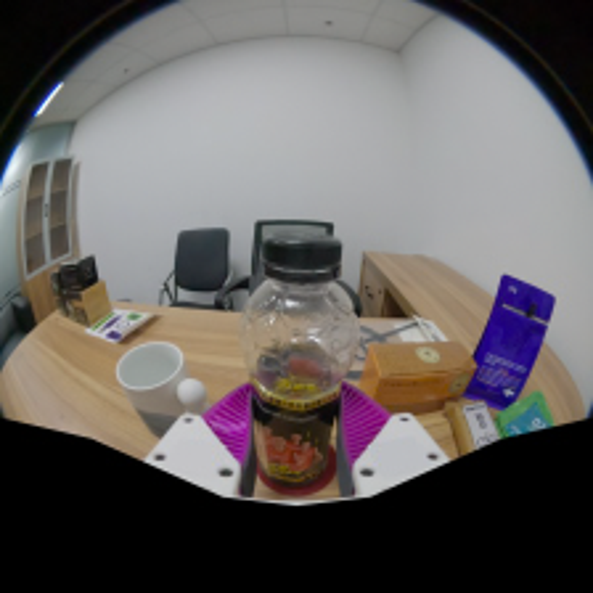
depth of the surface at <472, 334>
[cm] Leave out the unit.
43.5
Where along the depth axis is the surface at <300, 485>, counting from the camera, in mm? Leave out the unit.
163
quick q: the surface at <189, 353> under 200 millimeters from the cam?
No
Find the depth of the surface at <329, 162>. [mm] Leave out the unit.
1327
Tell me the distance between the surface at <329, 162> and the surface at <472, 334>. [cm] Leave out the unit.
133.0
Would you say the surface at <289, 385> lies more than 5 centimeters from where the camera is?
Yes
